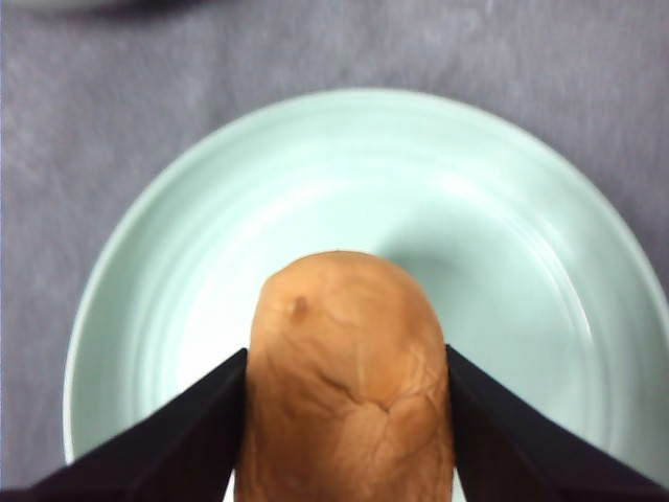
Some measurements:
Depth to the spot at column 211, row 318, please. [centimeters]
Around 18.3 centimeters
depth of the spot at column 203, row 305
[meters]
Around 0.184 meters
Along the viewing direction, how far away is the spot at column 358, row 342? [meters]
Around 0.098 meters
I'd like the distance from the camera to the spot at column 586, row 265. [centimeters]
Around 16.2 centimeters
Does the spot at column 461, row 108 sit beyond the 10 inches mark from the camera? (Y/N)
N
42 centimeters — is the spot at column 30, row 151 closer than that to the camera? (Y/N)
Y
